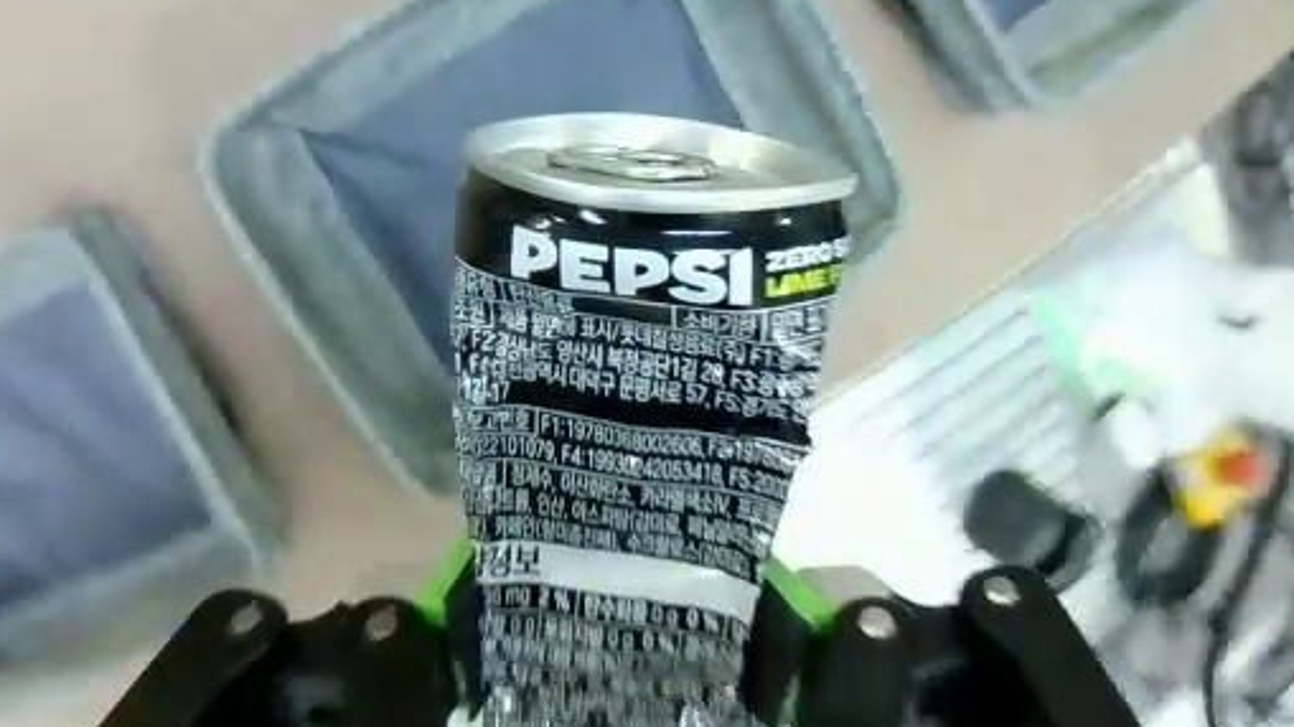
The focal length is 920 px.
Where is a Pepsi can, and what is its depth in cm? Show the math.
Pixel: (636, 407)
Endpoints: (457, 468), (787, 493)
Size in pixels = sqrt((787 - 457)**2 + (493 - 468)**2) = 331 px
Real size ~ 4.1 cm
Distance = focal length * real size / size in pixels = 920 * 4.1 / 331 = 11.4 cm
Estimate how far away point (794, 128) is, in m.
0.480
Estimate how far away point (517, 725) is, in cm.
11.8
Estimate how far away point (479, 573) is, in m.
0.116
